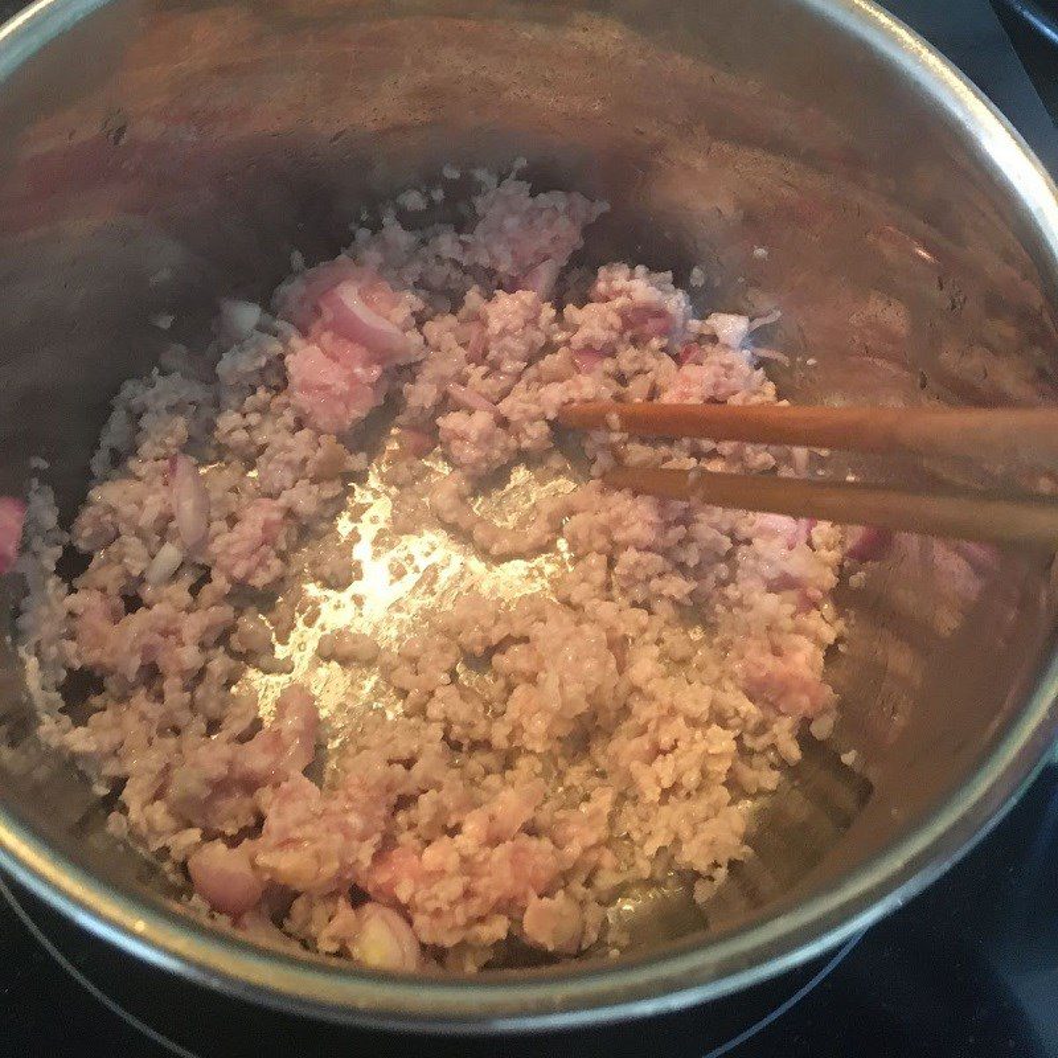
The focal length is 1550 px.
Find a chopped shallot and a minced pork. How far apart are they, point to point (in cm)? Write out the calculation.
Chopped shallot: at (189, 501), depth: about 32.0 cm
Minced pork: at (488, 677), depth: about 32.1 cm
Offset in the image plane: about 7.2 cm
Depth offset = 32.1 - 32.0 = 0.1 cm
Straight-line distance = sqrt(offset in the image plane^2 + depth offset^2) = sqrt(7.2^2 + 0.1^2) = 7.2 cm
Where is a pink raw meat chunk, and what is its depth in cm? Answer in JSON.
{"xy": [245, 767], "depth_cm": 29.7}
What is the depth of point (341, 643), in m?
0.320
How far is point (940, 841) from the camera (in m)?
0.241
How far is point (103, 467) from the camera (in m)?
0.325
